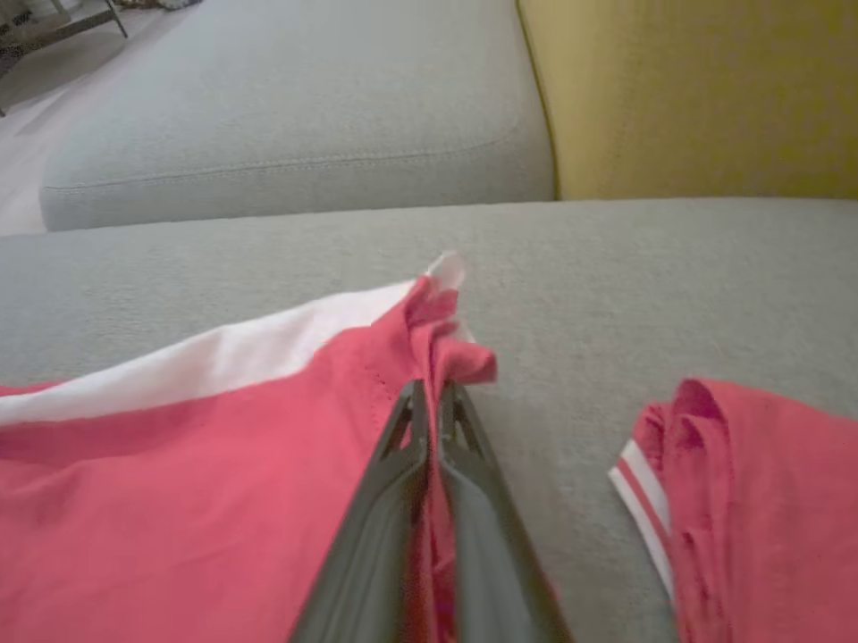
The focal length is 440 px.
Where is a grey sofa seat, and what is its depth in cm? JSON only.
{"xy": [310, 105], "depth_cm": 42.3}
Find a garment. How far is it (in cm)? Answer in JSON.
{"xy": [815, 514], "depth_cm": 10.8}
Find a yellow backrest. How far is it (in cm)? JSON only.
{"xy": [719, 96], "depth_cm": 29.5}
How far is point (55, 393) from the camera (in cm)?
15.9
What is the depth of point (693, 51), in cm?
27.8
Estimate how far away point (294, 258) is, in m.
0.252
